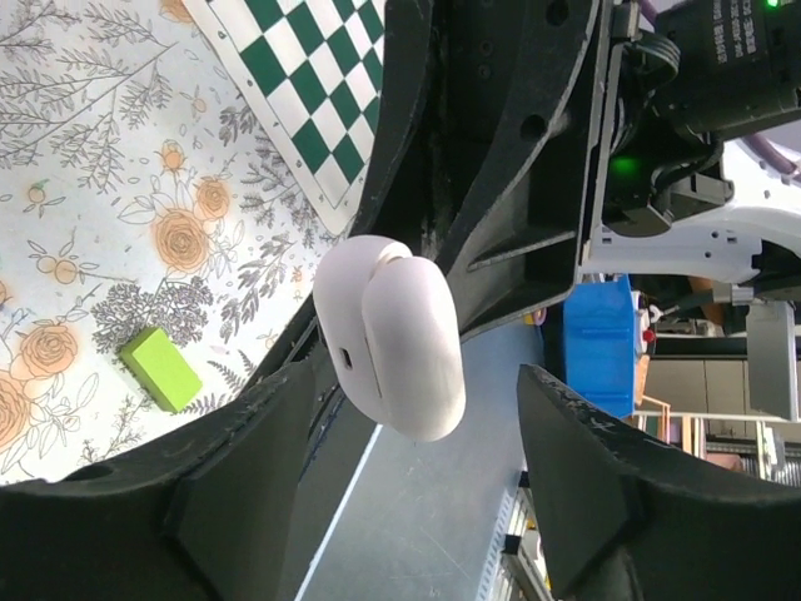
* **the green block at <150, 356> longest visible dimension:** 0.052 m.
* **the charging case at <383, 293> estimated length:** 0.057 m.
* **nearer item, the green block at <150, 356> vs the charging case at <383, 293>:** The charging case.
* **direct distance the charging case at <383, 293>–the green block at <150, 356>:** 0.245 m.
